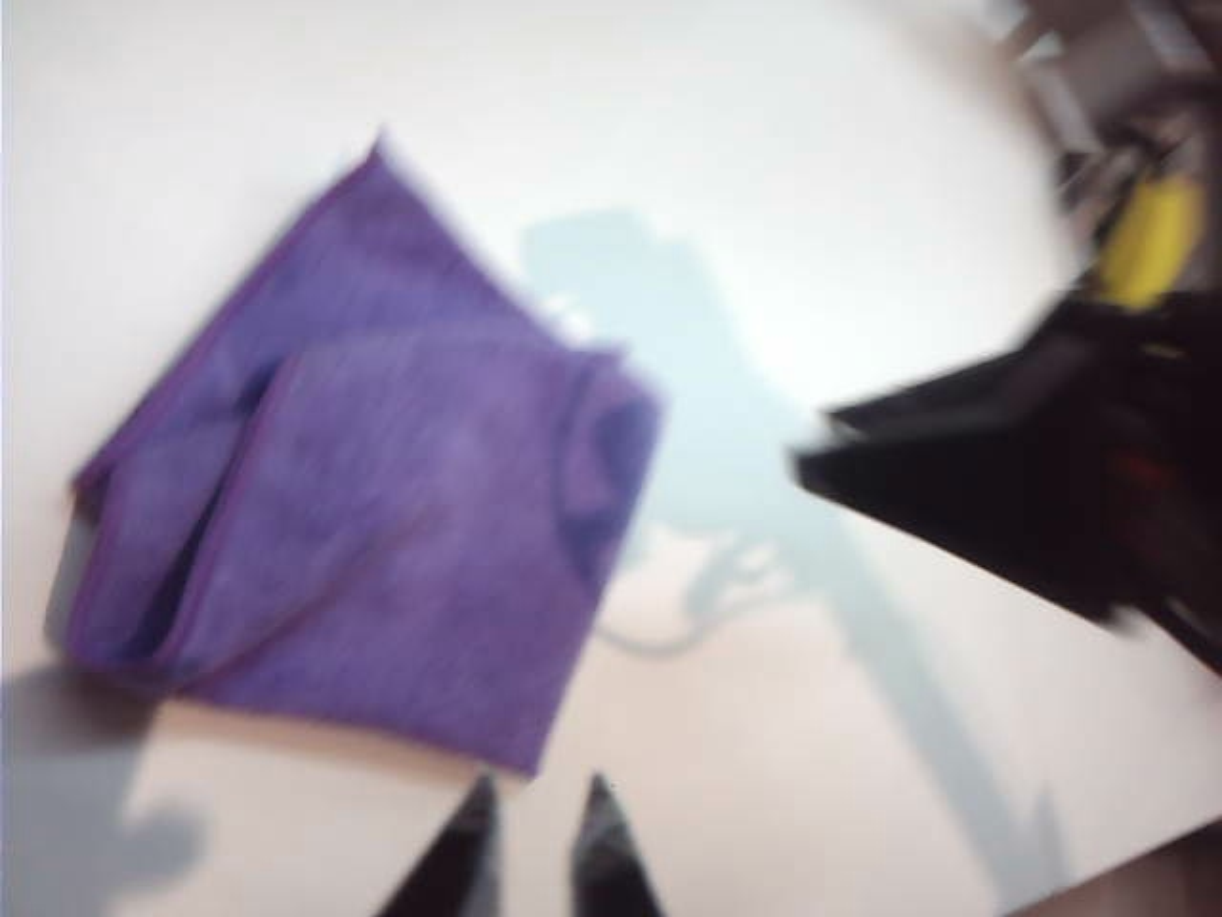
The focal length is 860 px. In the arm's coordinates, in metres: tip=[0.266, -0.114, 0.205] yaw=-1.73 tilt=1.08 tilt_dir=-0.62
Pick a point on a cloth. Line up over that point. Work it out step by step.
Cloth: pixel (363, 505)
Where the gripper would land: (144, 815)
Offset right in the picture: about 0.031 m
Offset up in the picture: about 0.081 m
Picture right, in the arm's axes = (cos(yaw), sin(yaw)) = (cos(-1.73), sin(-1.73)) = (-0.159, -0.987)
Picture up, in the arm's axes = (-sin(yaw), cos(yaw)) = (0.987, -0.159)
Move = offset right * picture right + offset up * picture up = 0.031 * (-0.159, -0.987) + 0.081 * (0.987, -0.159) = (0.075, -0.043) m
New position = tip + move = (0.266, -0.114) + (0.075, -0.043) = (0.341, -0.157) m
Distance to move = sqrt(0.075^2 + (-0.043)^2) = 0.086 m
Lined up already (within 0.02 m)? 0.086 >= 0.02, so no
